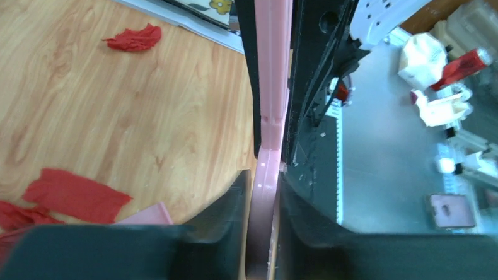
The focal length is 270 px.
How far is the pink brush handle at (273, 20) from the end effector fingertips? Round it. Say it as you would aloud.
four inches
